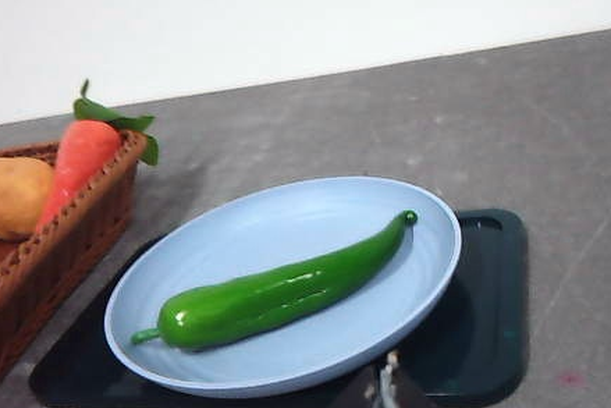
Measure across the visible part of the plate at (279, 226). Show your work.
Actual span ≈ 18.8 cm
Edges: (111, 347), (459, 230)
Apparent span = √((459 - 111)² + (347 - 230)²) = 367 px
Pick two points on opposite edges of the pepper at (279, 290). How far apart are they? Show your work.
Actual span ≈ 15.0 cm
Edges: (137, 343), (397, 248)
Apparent span = √((397 - 137)² + (343 - 248)²) = 277 px
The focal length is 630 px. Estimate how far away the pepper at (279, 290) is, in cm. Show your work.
Distance from the camera = focal length · actual span / apparent span = 630 · 15.0 / 277 = 34.1 cm
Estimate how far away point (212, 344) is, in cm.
32.7
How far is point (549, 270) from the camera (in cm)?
34.9
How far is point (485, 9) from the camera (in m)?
0.673
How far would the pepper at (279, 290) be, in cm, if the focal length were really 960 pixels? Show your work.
Distance from the camera = focal length · actual span / apparent span = 960 · 15.0 / 277 = 52.0 cm
